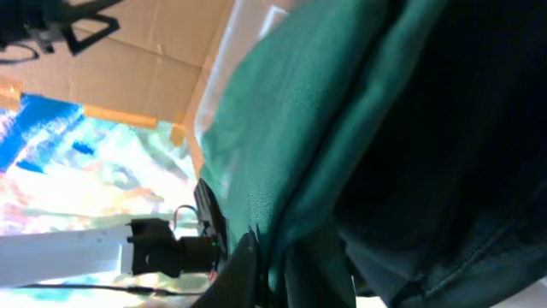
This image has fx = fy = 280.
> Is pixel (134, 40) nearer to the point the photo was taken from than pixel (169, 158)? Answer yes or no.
yes
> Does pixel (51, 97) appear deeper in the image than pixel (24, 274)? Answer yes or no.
yes
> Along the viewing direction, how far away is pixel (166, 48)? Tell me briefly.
Seen from the camera, pixel (166, 48) lies at a depth of 802 millimetres.
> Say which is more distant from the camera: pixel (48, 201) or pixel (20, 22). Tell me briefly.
Depth comparison of pixel (48, 201) and pixel (20, 22): the farther is pixel (48, 201).
